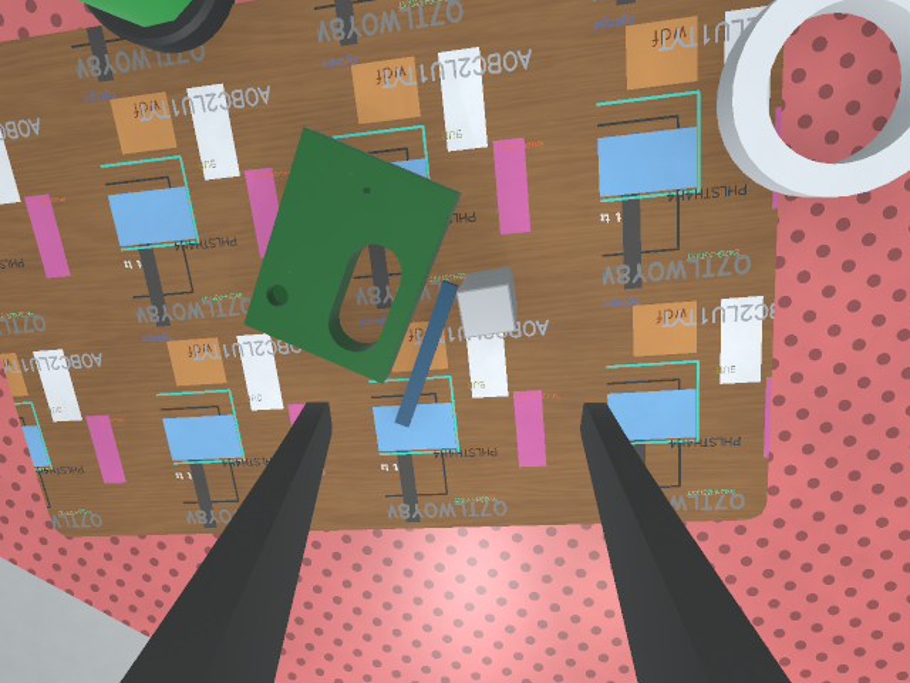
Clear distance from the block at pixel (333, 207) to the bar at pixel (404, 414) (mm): 10
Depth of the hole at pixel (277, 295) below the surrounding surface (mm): 9
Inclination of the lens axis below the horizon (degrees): 74
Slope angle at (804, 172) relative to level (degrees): 0
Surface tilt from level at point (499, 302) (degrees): 0
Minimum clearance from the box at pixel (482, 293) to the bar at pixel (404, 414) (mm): 8
